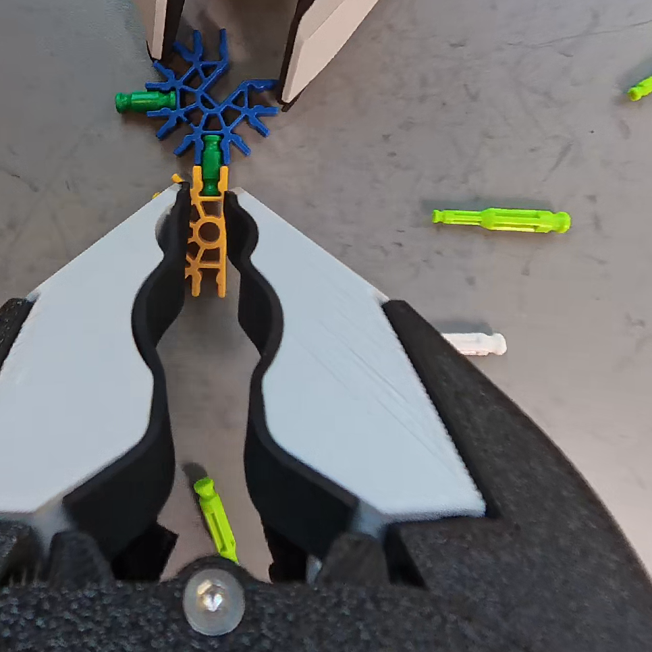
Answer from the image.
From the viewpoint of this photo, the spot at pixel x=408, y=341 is 9.4 centimetres away.
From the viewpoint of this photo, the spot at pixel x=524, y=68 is 16.4 centimetres away.
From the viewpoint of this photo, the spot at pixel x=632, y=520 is 19.6 centimetres away.
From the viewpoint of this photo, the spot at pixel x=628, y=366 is 18.6 centimetres away.
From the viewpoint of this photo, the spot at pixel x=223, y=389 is 16.7 centimetres away.
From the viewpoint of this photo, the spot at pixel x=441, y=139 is 16.4 centimetres away.
